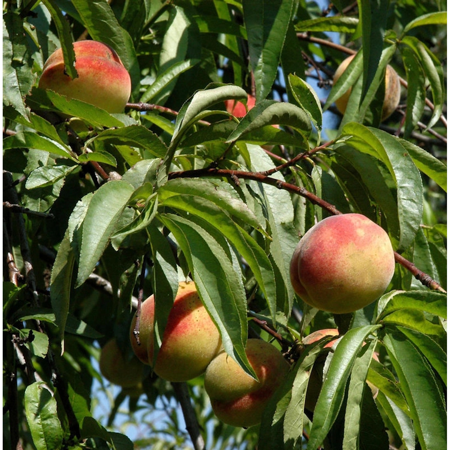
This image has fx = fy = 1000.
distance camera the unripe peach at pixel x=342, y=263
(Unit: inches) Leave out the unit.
24.4
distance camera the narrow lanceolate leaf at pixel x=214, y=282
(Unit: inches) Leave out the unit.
23.1
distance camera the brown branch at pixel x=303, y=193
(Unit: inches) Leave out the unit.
25.4
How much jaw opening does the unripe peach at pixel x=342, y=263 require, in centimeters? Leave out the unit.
6.0
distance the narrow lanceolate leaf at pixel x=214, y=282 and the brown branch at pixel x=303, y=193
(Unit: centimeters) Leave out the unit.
9.8
